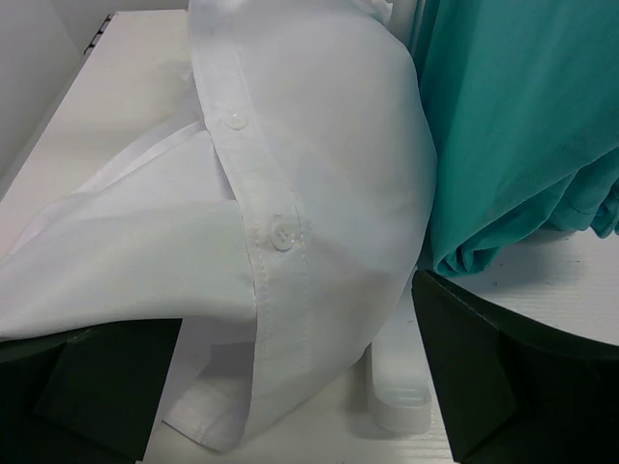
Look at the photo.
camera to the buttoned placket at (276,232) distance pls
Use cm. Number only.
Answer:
12.6
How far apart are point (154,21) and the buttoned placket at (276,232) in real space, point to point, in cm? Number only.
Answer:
47.8
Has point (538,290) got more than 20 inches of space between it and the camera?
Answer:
No
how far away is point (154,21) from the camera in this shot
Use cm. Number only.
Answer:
47.2
